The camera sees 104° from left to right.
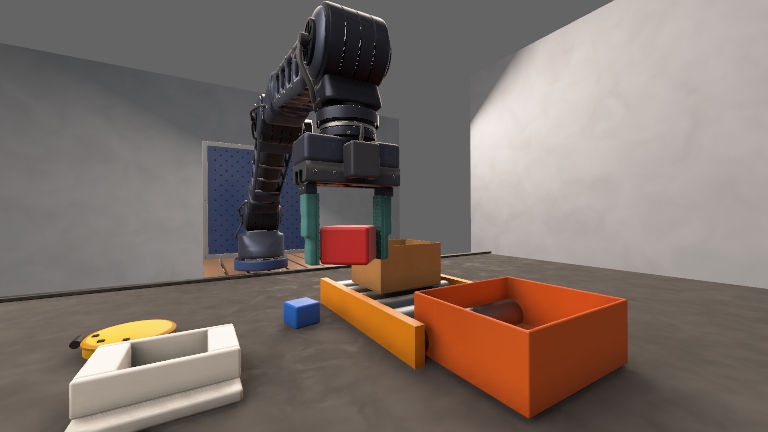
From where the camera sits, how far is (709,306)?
651mm

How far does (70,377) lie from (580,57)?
155.60 inches

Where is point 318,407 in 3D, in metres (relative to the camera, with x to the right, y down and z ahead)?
(-0.068, 0.198, 0.314)

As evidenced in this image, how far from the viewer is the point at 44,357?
430 mm

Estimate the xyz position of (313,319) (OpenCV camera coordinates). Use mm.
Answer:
(-128, 187, 551)

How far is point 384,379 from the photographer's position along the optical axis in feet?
1.206

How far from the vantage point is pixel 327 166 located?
0.305m

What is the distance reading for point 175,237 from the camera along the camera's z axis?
166.10 inches

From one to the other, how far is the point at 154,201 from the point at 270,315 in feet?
14.871

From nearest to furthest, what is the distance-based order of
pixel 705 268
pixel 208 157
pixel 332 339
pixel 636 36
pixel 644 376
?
pixel 644 376 < pixel 332 339 < pixel 208 157 < pixel 705 268 < pixel 636 36

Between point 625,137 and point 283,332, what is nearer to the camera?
point 283,332

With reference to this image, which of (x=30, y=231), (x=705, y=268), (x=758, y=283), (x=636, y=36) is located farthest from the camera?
(x=30, y=231)

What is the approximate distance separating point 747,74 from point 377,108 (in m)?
3.192

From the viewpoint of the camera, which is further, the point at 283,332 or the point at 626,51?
the point at 626,51

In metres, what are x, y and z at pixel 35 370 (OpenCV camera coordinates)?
(-0.451, 0.200, 0.394)

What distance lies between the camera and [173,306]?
67.3 cm

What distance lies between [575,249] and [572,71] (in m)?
1.804

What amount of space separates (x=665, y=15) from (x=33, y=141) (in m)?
6.469

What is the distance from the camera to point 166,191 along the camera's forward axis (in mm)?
4168

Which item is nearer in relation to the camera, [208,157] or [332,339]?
[332,339]

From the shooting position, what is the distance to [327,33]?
0.298m

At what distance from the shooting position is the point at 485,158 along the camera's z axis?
403.8cm

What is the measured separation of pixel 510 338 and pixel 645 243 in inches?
122.22
